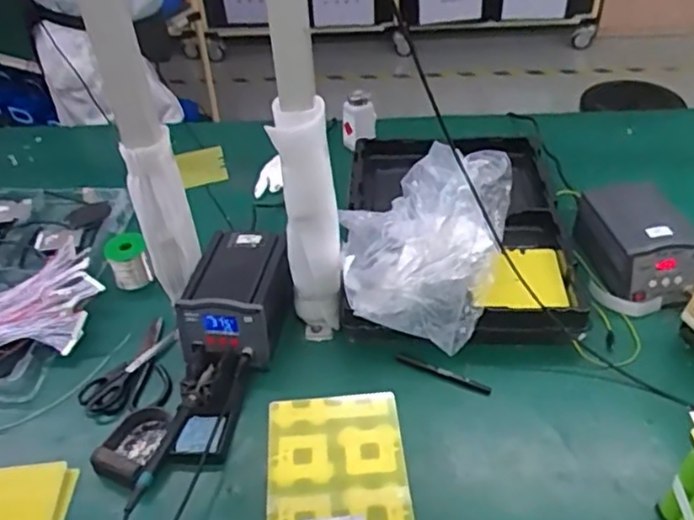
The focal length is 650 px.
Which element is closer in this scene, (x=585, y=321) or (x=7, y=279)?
(x=585, y=321)

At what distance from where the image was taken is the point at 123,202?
1.214m

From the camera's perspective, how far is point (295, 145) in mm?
764

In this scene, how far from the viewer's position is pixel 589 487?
0.785 m

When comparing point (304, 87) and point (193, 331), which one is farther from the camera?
point (193, 331)

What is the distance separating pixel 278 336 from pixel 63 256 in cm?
43.4

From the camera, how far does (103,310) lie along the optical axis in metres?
1.017

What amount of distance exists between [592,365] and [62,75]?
1246mm

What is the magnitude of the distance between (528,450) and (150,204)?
0.581m

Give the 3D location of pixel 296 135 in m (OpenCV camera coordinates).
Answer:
(-0.060, -0.145, 0.757)

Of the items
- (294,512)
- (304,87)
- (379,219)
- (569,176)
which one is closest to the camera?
(294,512)

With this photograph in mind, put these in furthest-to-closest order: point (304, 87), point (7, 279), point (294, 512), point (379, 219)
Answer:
point (7, 279) → point (379, 219) → point (304, 87) → point (294, 512)

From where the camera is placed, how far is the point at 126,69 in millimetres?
1389

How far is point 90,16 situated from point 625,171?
1071mm

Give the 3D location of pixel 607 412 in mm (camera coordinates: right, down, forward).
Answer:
(342, 201, 850)

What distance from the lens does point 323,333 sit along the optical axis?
3.163ft

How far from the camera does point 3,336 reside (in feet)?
3.118

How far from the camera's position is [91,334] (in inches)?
39.07

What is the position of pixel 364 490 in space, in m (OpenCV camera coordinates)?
(0.017, 0.223, 0.624)

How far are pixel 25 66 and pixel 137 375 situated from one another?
4.467 feet

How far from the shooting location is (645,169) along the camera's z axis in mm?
1256

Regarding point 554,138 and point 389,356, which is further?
point 554,138

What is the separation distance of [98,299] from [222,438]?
0.352 meters
